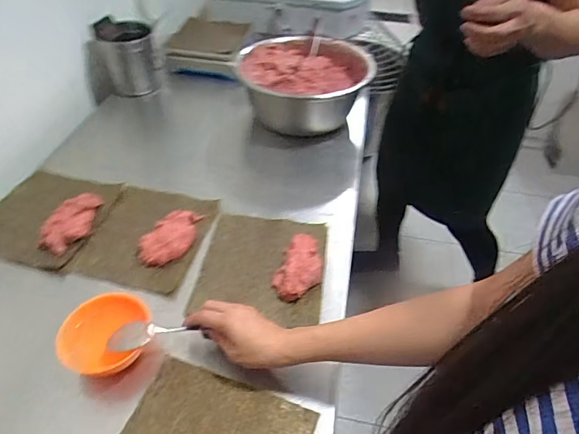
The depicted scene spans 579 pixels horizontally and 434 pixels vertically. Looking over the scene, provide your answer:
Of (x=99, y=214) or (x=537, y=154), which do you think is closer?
(x=99, y=214)

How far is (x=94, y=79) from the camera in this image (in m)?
1.00

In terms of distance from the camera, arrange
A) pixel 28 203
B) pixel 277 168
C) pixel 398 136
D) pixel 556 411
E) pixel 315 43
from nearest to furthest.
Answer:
pixel 556 411, pixel 28 203, pixel 277 168, pixel 315 43, pixel 398 136

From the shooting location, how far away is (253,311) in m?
0.52

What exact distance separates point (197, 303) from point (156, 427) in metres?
0.17

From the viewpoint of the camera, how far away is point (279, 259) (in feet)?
2.15

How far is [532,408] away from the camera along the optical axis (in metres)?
0.19

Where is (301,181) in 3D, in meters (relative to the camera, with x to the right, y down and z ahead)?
(0.024, -0.069, 0.818)

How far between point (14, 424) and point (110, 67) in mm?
769

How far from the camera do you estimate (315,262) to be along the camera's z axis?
625mm

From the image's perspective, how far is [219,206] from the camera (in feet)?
2.41

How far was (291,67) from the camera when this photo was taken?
87.0cm

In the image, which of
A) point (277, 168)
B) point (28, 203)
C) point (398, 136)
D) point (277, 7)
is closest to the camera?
point (28, 203)

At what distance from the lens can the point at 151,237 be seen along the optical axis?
0.66 m

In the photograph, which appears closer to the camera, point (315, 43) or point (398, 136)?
point (315, 43)

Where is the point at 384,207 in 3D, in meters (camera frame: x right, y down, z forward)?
(0.336, -0.034, 1.507)

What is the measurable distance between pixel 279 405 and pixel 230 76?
0.82 m

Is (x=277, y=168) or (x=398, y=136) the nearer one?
(x=277, y=168)

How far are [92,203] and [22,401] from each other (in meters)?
0.33

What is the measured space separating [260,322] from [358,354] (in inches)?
4.71

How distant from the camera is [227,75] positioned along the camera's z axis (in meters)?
1.07

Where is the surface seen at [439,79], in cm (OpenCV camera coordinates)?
(37.4, -34.3, 105.7)

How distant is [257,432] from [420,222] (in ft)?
4.06
